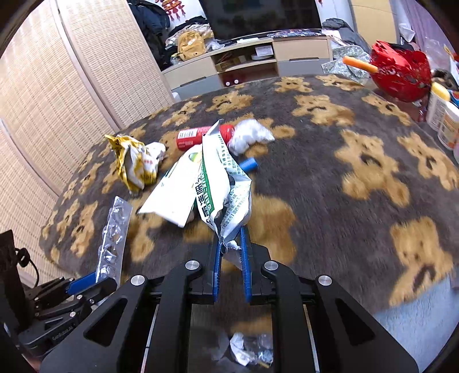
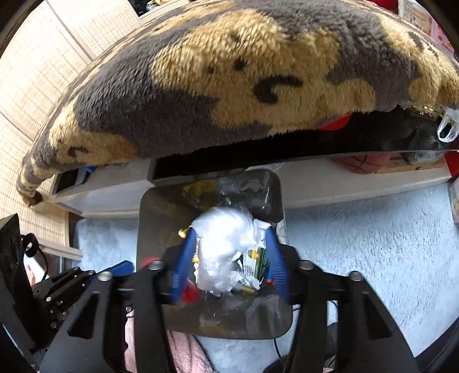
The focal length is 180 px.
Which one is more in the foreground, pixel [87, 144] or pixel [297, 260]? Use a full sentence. Measured from the camera, the closer of pixel [87, 144] and pixel [297, 260] is pixel [297, 260].
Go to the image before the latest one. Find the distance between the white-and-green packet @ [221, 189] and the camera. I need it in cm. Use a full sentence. The distance between the lens and the white-and-green packet @ [221, 189] is 10.8 centimetres.
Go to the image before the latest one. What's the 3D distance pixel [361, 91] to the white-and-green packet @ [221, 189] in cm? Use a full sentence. The real-world distance between pixel [361, 91] and the white-and-green packet @ [221, 189] is approximately 42.3 centimetres.
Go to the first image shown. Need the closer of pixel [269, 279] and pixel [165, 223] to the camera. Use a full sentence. When pixel [269, 279] and pixel [165, 223] are compared by distance to the camera, the closer is pixel [269, 279].
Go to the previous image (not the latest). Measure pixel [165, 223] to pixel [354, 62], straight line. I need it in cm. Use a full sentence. The distance separating pixel [165, 223] and pixel [354, 62] is roughly 50.3 centimetres.
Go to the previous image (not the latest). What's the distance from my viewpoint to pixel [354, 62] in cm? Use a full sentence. From the lens, pixel [354, 62] is about 24.8 centimetres away.
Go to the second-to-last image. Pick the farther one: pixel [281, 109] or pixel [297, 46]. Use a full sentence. Comparing how far pixel [281, 109] and pixel [297, 46] are from the camera, the farther is pixel [297, 46].
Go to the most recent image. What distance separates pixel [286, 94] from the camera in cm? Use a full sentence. Looking through the camera, pixel [286, 94] is about 9.3 centimetres away.
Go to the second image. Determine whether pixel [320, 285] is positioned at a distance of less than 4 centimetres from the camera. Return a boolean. False
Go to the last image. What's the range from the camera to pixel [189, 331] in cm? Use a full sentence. Pixel [189, 331] lies at roughly 15.0 centimetres from the camera.
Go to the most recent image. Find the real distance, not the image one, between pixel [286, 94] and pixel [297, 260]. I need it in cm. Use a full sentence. A string stretched from pixel [286, 94] to pixel [297, 260] would measure 9.5 centimetres.
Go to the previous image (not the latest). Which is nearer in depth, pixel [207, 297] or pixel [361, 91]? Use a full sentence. Comparing how far pixel [207, 297] and pixel [361, 91] are from the camera, the nearer is pixel [207, 297].
